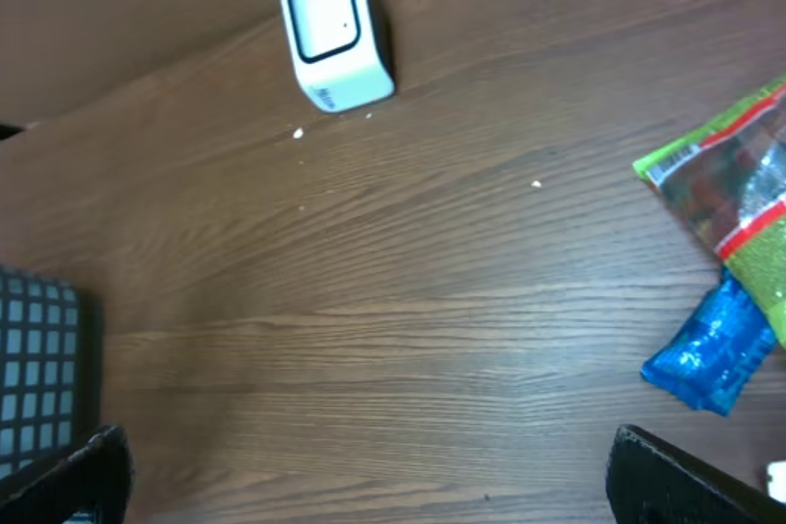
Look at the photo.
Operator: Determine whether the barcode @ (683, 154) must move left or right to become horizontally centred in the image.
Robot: left
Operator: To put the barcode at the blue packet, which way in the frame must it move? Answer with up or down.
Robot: down
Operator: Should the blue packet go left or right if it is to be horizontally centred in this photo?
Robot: left
